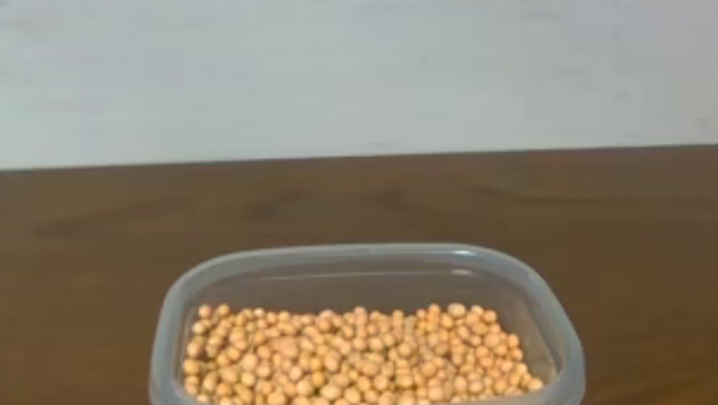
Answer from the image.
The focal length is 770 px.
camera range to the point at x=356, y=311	33 cm
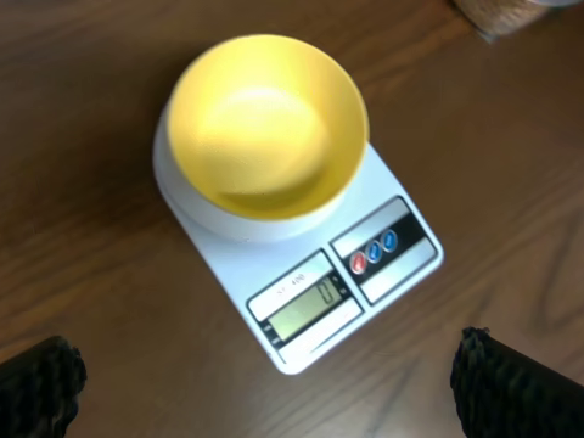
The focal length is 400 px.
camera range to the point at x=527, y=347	31 cm
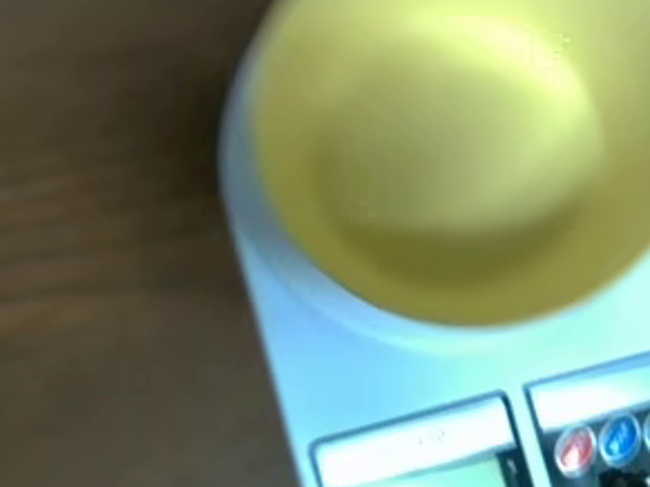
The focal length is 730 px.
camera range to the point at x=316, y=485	24 cm
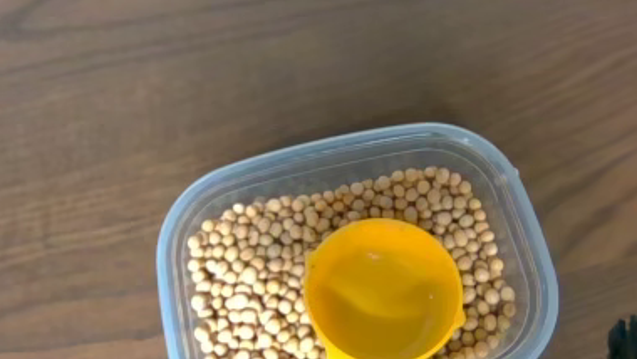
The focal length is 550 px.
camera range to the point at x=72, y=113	34 cm
